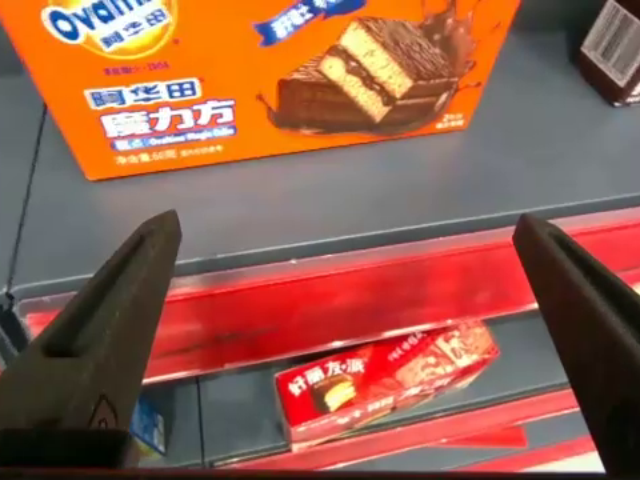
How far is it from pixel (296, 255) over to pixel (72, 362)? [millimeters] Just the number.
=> 114
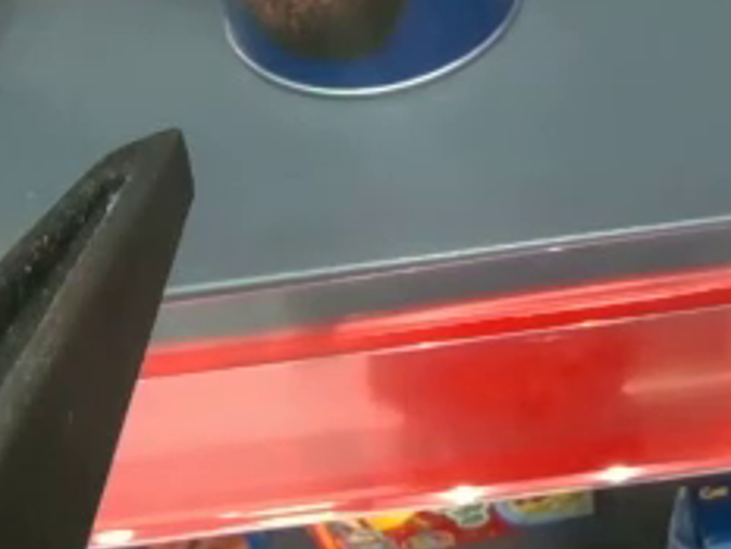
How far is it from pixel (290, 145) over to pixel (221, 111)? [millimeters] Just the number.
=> 20
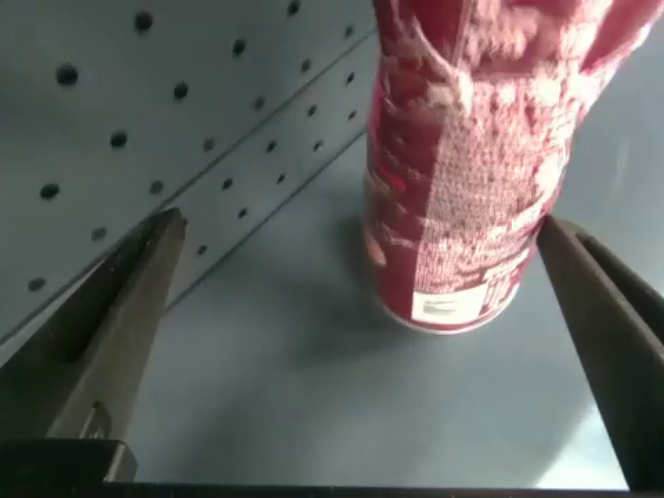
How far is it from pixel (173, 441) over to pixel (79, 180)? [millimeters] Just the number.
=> 107
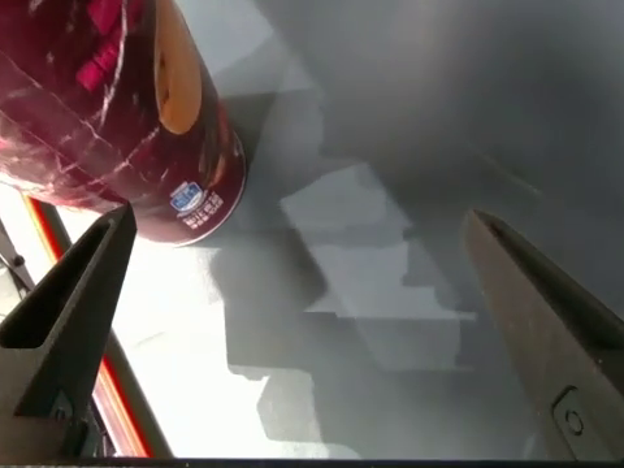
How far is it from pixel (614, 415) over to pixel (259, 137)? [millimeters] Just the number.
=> 170
